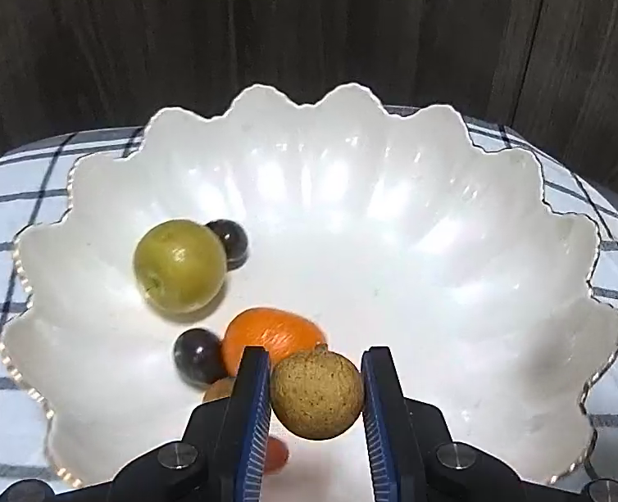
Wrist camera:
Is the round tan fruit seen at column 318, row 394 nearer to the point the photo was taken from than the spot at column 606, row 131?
yes

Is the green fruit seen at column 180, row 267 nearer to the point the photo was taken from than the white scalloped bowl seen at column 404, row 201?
yes

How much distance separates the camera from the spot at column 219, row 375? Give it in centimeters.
It's roughly 22.2 centimeters from the lens.

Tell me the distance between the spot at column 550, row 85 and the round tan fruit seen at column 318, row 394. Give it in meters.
Straight line: 0.427 meters.

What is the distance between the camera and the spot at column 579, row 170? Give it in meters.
Its depth is about 0.448 meters.

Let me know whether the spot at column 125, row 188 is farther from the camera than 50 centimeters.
no

